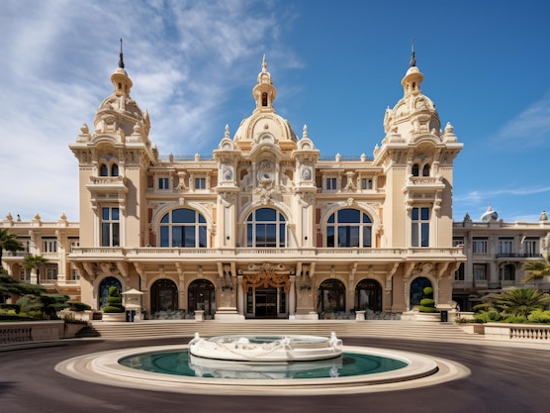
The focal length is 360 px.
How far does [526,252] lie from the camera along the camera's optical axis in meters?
46.1

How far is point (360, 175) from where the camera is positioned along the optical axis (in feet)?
123

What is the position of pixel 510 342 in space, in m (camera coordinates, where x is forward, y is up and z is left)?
(23.76, -8.90, -15.47)

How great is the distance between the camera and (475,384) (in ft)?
42.4

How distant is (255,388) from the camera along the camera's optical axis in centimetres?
1167

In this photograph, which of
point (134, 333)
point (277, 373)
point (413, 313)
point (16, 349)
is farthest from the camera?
point (413, 313)

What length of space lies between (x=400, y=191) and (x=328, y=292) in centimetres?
1220

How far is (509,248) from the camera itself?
46.5 m

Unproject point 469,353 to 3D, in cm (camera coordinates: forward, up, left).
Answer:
(1973, -800, -1061)

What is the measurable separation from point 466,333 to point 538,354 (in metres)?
7.00

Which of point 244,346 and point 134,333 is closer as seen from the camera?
point 244,346

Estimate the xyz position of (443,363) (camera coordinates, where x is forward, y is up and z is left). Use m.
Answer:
(16.03, -7.00, -7.49)

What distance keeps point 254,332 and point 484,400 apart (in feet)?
62.7

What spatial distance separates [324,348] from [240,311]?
18480 mm

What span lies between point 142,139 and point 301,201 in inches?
687

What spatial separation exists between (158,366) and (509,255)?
152ft

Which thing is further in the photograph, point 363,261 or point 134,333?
point 363,261

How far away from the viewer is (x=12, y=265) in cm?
4401

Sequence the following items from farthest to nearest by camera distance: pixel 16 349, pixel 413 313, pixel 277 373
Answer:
pixel 413 313 → pixel 16 349 → pixel 277 373

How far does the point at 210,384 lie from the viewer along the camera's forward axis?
11.8 meters

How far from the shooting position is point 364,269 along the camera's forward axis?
3505 centimetres

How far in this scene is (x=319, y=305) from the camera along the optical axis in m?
35.3
